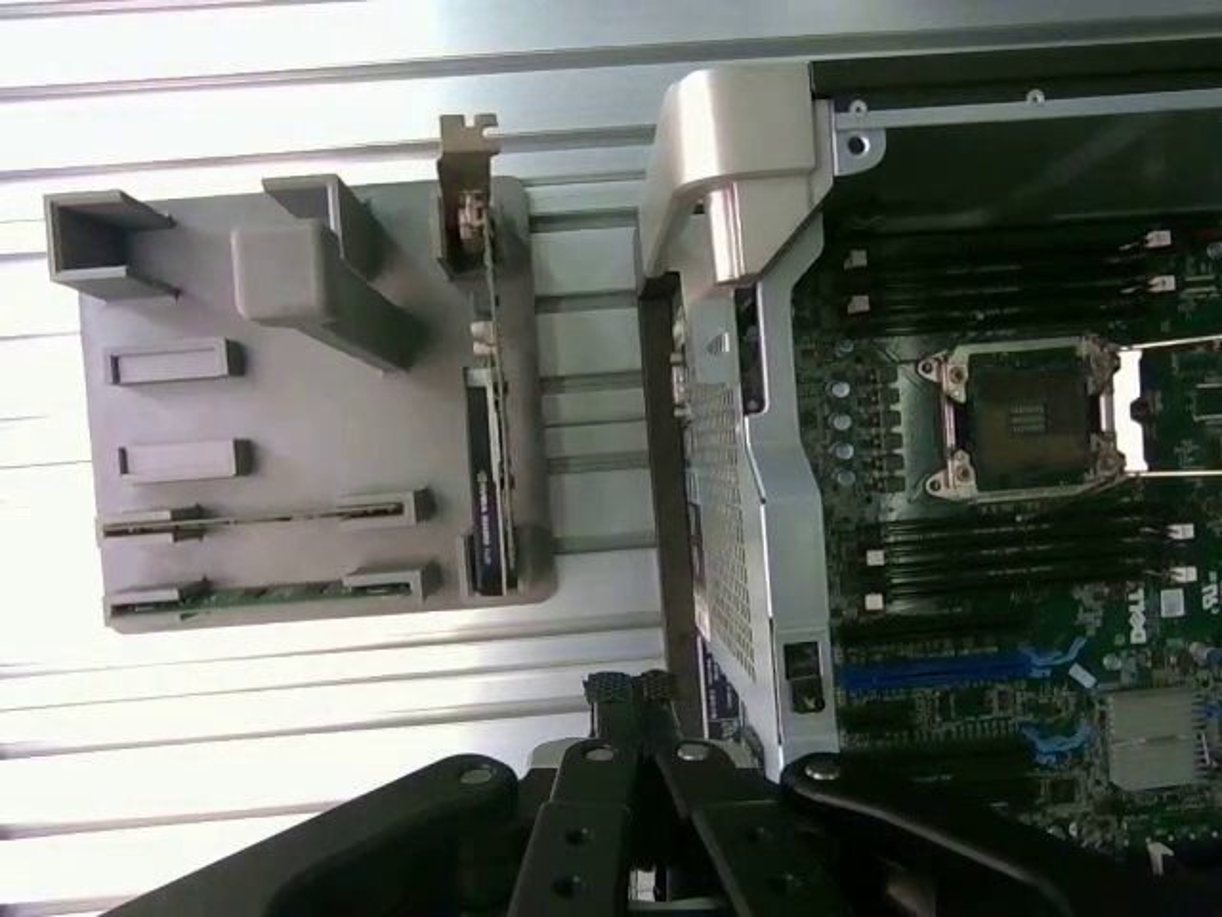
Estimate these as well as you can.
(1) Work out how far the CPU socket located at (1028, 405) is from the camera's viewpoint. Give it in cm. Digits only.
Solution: 36
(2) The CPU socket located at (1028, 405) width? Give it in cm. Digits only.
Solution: 8
